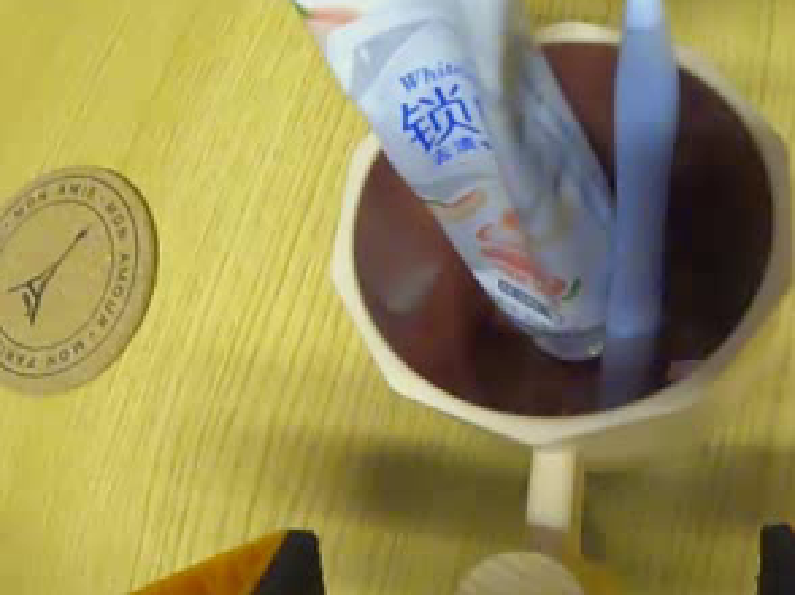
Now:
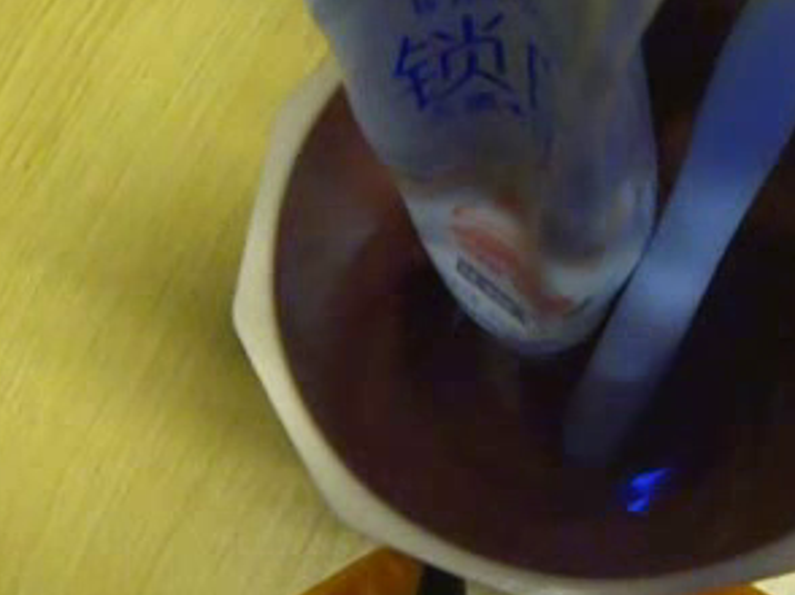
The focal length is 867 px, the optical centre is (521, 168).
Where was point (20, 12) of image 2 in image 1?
out of view
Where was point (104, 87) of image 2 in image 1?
out of view
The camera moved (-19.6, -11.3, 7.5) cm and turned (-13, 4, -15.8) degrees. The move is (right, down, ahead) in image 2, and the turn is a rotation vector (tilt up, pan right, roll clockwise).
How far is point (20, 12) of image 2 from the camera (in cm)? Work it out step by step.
In image 1: out of view, so can't triangulate
Estimated depth ≈ 21.7 cm
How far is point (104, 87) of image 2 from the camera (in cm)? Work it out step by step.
In image 1: out of view, so can't triangulate
Estimated depth ≈ 20.8 cm
